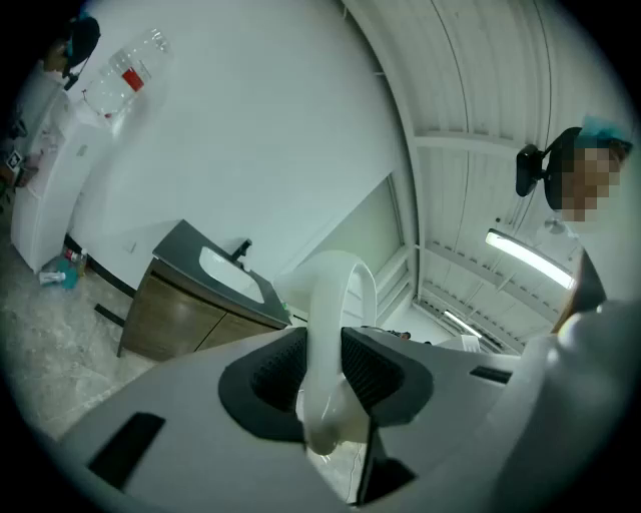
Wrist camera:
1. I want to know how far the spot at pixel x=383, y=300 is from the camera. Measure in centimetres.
331.1 centimetres
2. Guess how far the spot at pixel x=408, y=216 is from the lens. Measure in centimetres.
202.8 centimetres
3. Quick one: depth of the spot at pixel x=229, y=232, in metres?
0.872 metres
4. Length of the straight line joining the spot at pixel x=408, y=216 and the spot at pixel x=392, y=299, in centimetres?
203.2 centimetres
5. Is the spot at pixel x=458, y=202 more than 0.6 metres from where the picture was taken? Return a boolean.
true
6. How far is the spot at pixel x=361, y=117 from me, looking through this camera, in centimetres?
95.2 centimetres
